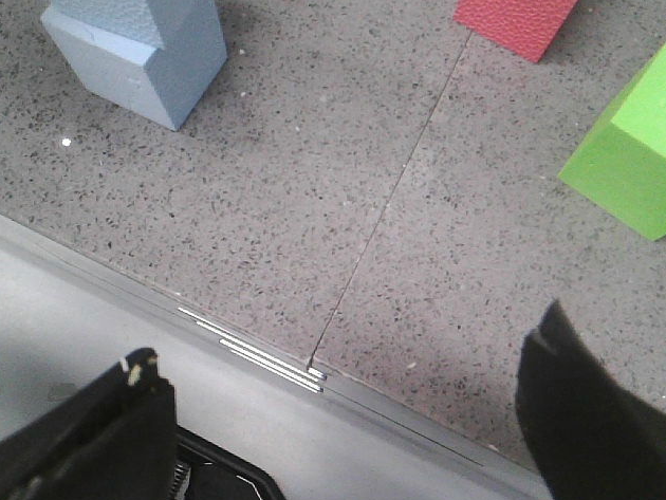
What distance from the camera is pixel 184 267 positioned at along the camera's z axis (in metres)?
0.273

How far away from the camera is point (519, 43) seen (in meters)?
0.314

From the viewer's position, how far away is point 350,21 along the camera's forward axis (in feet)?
1.068

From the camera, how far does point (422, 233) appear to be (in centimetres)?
28.4

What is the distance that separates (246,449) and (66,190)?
35.52 inches

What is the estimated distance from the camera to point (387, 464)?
1070mm

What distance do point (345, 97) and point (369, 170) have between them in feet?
0.163

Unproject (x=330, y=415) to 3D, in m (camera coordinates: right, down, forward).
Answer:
(-0.005, 0.345, 1.093)

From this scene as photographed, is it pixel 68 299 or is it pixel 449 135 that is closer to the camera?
pixel 449 135

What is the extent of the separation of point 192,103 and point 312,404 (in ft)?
2.947

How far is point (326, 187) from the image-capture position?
11.41 inches

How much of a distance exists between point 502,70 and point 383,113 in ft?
0.265

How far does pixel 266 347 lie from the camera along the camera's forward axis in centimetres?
26.6

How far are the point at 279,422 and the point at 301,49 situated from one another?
35.87 inches

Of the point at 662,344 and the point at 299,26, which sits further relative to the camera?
the point at 299,26

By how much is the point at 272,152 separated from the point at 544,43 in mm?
171

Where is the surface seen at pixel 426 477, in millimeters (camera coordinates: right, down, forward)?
(188, 456, 1064)

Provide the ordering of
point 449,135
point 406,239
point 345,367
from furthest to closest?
1. point 449,135
2. point 406,239
3. point 345,367

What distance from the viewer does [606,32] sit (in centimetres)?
33.1

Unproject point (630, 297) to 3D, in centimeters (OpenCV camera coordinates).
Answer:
(15.6, 2.5, 27.7)

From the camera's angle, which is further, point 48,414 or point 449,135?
point 449,135

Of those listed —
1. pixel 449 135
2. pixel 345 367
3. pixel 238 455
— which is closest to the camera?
pixel 345 367

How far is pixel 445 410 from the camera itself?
0.839 feet
